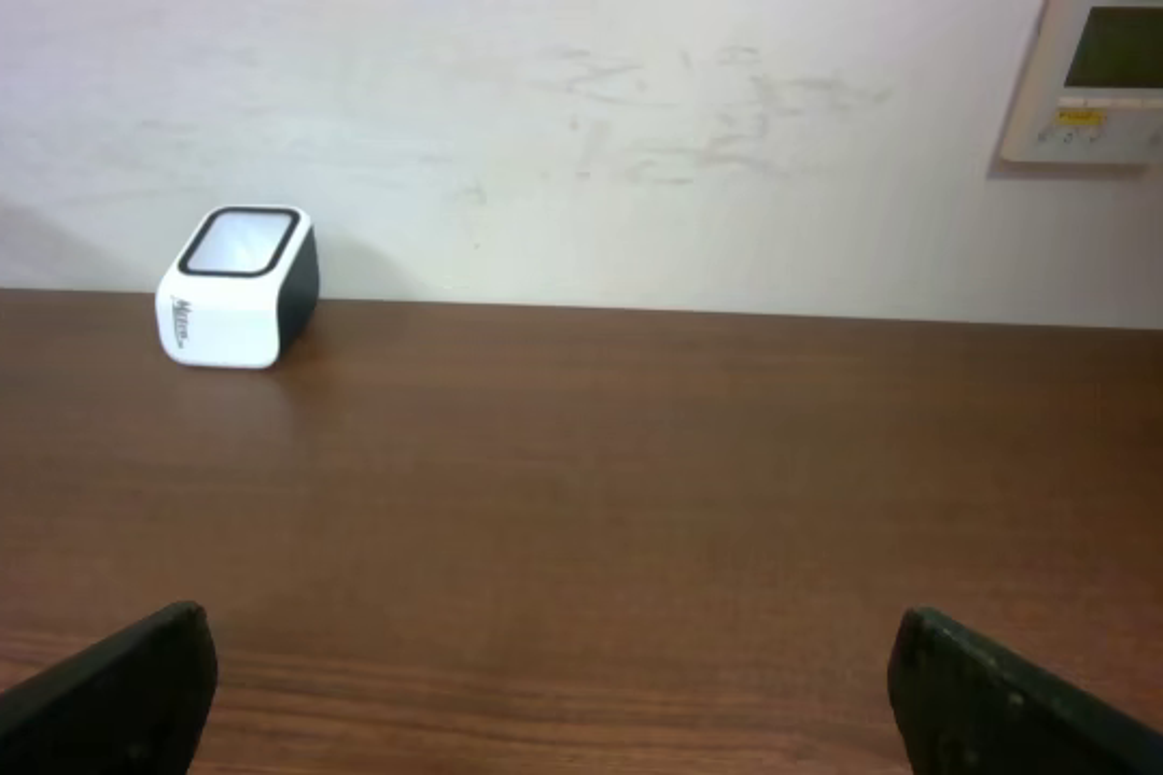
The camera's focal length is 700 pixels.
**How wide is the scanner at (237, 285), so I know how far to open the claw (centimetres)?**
11.7

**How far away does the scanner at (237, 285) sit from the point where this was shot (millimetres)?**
493

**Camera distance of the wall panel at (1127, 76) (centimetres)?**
53.5

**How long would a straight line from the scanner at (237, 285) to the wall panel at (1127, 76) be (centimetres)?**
68.9

